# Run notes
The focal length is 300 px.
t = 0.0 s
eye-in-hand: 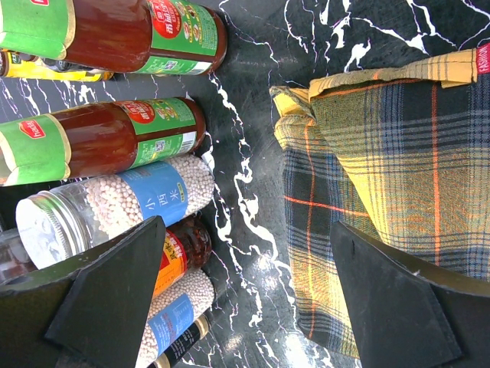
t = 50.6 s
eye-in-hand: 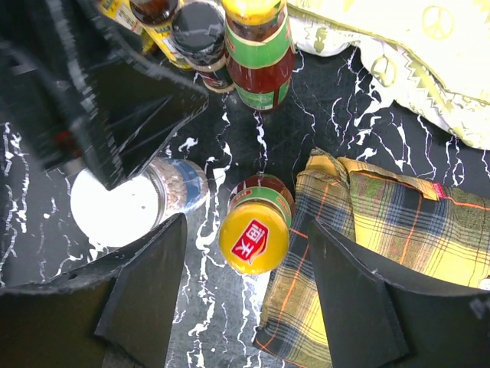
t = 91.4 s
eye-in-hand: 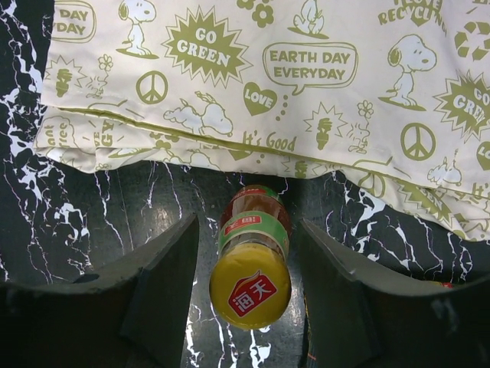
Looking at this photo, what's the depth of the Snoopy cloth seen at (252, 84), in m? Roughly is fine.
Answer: 0.25 meters.
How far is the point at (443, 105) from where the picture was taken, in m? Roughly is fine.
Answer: 0.24 meters.
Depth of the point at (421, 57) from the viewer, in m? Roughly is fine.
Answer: 0.23 meters.
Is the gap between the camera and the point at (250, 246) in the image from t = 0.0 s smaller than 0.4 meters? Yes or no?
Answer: Yes.
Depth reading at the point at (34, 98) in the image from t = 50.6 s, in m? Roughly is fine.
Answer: 0.11 meters.
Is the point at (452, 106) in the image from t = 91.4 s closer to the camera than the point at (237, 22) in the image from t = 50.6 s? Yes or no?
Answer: No.
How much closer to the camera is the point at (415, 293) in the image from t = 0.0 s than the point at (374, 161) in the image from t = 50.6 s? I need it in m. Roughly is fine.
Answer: 0.24 meters.
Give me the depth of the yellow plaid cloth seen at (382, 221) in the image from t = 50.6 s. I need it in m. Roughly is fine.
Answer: 0.27 meters.
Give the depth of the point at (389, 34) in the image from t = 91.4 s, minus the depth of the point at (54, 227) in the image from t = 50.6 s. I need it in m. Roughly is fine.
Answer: -0.11 meters.
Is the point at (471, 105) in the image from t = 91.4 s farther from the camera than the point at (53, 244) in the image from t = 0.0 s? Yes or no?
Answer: Yes.
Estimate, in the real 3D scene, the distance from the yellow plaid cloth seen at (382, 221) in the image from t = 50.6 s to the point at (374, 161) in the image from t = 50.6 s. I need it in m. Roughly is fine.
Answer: 0.07 meters.
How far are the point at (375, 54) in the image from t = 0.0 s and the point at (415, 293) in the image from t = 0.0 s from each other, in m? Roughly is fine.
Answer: 0.17 meters.
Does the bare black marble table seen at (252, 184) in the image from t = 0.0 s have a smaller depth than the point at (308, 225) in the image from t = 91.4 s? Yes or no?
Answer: No.
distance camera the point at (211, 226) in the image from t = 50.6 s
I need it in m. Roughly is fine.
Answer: 0.33 meters.
